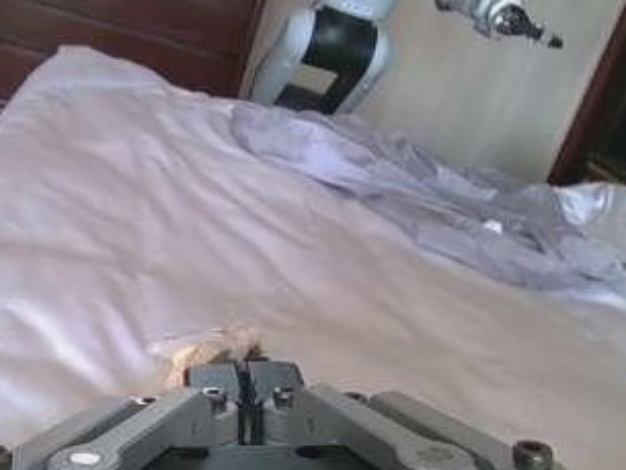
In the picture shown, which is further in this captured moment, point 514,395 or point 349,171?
point 349,171

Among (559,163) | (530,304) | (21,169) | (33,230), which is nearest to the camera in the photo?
(33,230)

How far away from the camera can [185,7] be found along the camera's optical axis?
2.917 metres

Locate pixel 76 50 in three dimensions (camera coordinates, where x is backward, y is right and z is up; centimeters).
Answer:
(-147.6, -44.6, 35.1)

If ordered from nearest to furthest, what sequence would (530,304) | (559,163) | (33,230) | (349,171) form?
(33,230)
(530,304)
(349,171)
(559,163)

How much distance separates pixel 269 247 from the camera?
91.2 cm

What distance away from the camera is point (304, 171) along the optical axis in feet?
4.047

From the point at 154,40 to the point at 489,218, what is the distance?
2.048 metres

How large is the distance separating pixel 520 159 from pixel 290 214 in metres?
3.000

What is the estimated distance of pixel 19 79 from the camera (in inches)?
113.69

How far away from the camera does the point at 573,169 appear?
381.5 centimetres

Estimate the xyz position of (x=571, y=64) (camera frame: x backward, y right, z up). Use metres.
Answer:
(-3.730, 1.128, 0.758)

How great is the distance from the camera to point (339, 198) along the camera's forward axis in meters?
1.198

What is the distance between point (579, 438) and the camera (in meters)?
0.752

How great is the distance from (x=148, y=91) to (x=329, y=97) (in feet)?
3.036

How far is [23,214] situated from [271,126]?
22.86 inches

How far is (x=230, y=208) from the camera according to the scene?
0.991 metres

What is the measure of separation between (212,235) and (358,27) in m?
1.217

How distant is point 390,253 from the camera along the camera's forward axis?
3.447 feet

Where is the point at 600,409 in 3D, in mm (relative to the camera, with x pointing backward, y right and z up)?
(-818, 267, -163)

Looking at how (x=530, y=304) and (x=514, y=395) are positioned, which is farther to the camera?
(x=530, y=304)

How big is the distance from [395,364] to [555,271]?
48.6 centimetres
